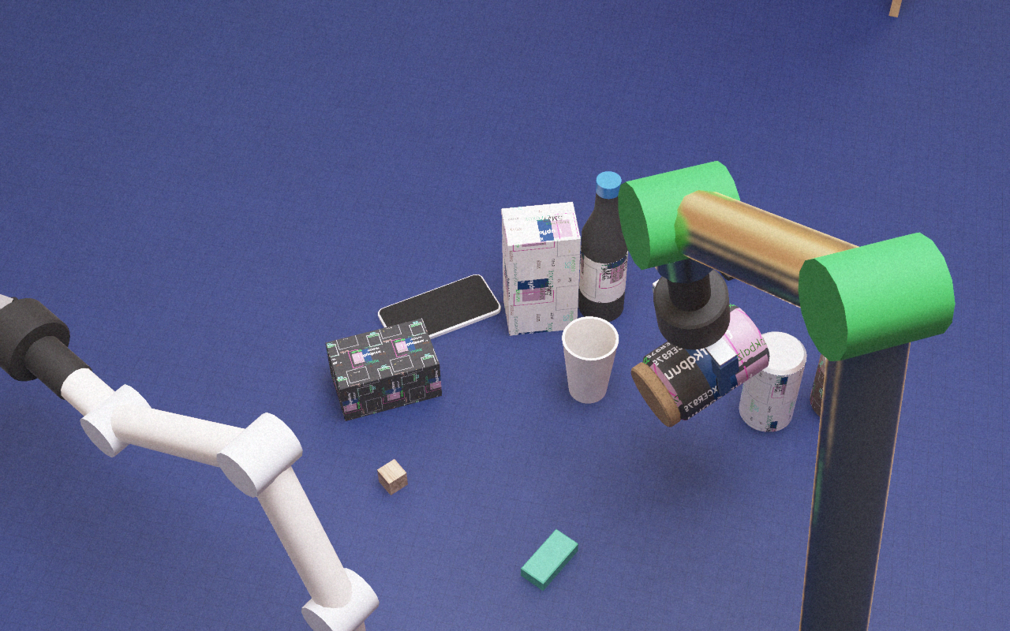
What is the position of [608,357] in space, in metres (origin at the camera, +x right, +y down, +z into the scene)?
(0.124, 0.051, 1.666)

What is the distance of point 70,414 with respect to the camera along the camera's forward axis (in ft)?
5.705

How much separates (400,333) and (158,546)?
15.18 inches

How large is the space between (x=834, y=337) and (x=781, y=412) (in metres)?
0.654

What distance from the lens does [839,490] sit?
1.146 m

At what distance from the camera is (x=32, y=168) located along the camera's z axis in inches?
79.80

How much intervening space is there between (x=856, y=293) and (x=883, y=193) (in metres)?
1.017

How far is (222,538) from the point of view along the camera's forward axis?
1.620 m

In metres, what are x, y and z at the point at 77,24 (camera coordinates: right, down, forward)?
(-0.688, -0.468, 2.242)

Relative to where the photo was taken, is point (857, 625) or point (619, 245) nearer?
point (857, 625)

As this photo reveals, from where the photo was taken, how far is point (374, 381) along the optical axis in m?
1.685

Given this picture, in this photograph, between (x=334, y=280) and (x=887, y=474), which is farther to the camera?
(x=334, y=280)

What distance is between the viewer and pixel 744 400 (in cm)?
169.1

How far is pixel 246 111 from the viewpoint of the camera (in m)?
2.101

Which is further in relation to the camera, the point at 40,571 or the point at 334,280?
the point at 334,280

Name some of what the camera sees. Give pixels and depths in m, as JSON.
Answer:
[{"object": "block", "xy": [549, 559], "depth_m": 1.575}, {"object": "phone", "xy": [445, 307], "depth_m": 1.834}]

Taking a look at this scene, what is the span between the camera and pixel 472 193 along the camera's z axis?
1.982 m

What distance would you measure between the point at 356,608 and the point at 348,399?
0.393m
